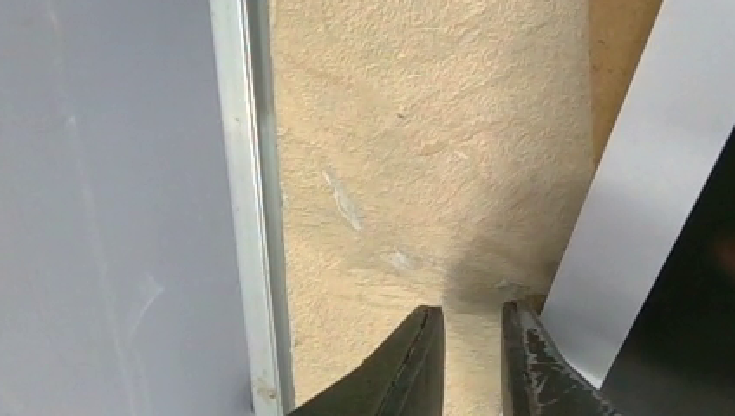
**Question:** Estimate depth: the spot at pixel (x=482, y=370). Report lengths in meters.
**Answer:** ~0.16 m.

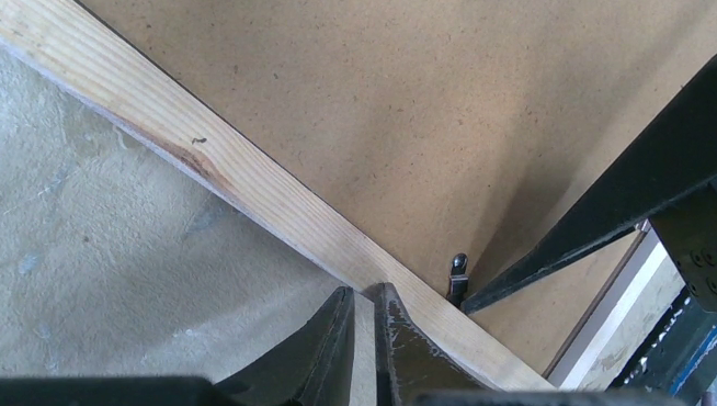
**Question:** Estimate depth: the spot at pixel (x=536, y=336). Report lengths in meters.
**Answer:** ~0.21 m.

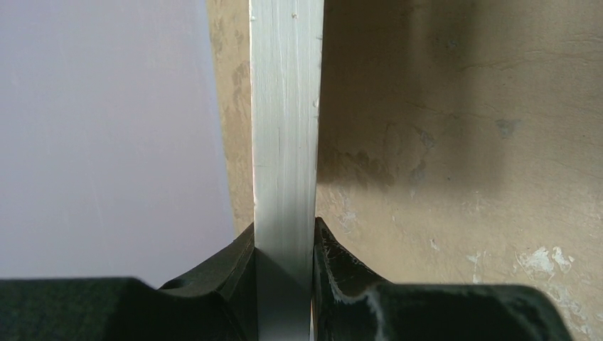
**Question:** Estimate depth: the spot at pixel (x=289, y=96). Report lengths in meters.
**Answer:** ~0.09 m.

